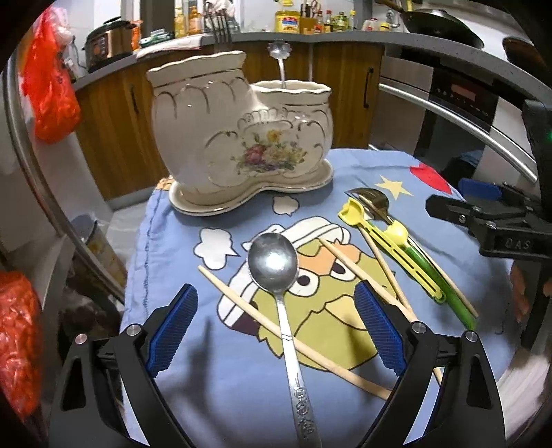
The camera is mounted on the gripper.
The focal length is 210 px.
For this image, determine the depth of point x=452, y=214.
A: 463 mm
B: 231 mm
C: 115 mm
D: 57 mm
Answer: C
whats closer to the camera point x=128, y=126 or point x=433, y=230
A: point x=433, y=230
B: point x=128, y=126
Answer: A
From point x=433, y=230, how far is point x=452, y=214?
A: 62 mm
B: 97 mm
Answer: B
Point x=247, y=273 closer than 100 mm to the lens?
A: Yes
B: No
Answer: B
